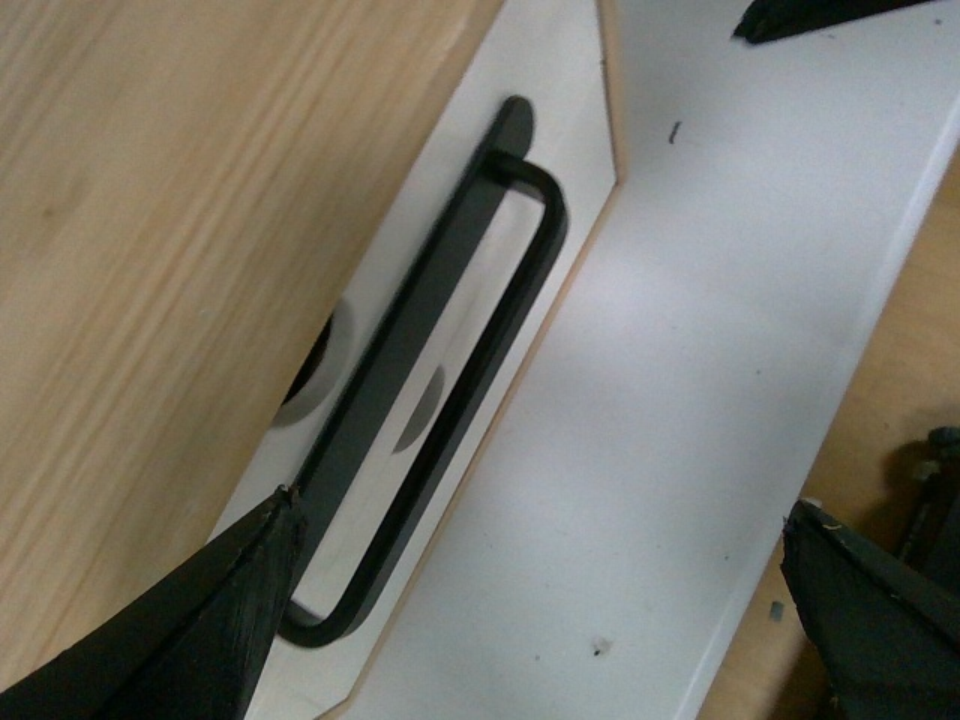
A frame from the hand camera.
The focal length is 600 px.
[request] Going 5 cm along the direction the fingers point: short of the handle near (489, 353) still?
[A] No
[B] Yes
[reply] B
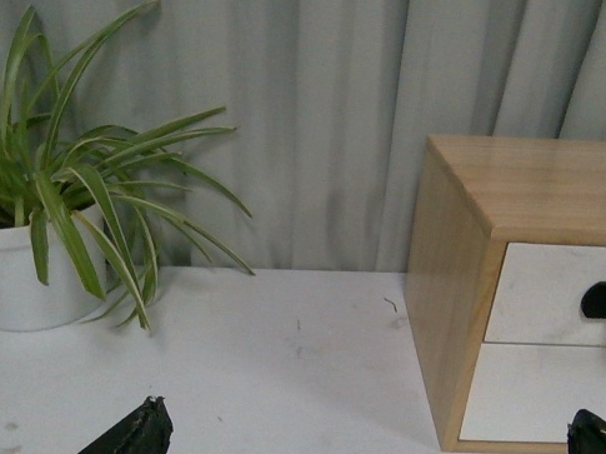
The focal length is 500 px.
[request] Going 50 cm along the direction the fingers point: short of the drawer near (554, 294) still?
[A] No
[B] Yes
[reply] A
